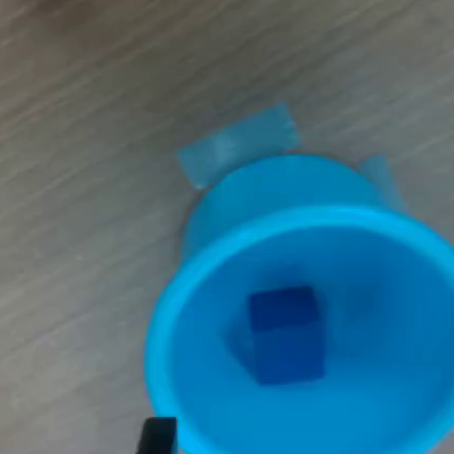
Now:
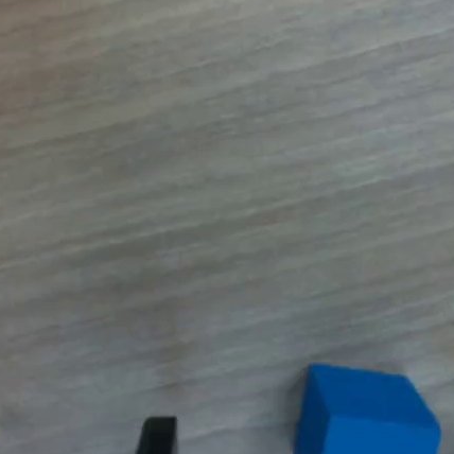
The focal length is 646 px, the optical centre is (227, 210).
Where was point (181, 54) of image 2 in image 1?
out of view
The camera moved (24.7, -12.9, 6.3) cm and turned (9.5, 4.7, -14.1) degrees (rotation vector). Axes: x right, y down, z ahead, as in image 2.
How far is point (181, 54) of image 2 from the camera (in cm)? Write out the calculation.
Match in image 1: out of view, so can't triangulate
Depth ≈ 14.4 cm
